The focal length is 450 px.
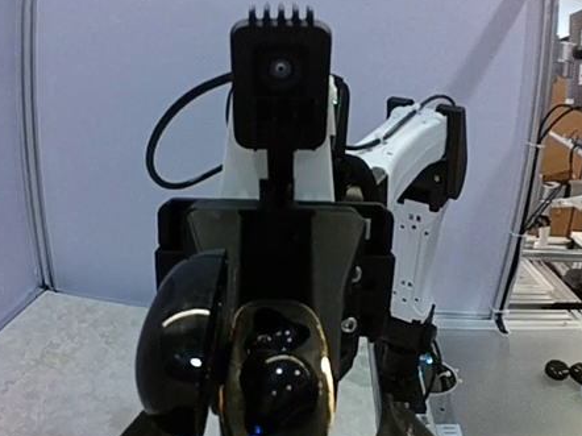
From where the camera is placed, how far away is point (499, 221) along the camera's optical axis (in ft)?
2.74

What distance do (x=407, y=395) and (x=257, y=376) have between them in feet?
2.17

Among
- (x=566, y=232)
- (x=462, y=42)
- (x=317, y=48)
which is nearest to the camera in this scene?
(x=317, y=48)

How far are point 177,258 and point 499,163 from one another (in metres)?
0.77

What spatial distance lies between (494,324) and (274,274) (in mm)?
852

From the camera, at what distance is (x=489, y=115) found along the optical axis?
30.20 inches

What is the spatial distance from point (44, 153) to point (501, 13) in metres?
0.97

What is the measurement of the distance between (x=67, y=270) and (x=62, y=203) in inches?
6.57

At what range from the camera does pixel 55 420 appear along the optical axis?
1.811 feet

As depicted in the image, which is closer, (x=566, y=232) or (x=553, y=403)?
(x=553, y=403)

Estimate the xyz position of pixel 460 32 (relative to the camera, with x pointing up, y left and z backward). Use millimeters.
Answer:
(331, -308, -722)

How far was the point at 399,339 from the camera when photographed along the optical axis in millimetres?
650

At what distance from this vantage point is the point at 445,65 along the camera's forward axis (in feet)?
2.45

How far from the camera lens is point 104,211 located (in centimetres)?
89.7

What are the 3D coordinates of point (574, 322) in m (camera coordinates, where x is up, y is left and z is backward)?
(-0.244, -0.651, -0.873)

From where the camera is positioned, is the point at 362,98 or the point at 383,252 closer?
the point at 383,252

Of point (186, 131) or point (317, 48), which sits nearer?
point (317, 48)

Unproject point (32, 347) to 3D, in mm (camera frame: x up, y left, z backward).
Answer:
(-243, 471, -706)

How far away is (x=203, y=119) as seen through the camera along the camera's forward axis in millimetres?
814

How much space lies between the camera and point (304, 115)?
0.17 metres

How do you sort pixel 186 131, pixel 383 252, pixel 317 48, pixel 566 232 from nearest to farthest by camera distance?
1. pixel 317 48
2. pixel 383 252
3. pixel 186 131
4. pixel 566 232

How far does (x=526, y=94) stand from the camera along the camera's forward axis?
744 millimetres

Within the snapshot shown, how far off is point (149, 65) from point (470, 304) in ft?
2.69
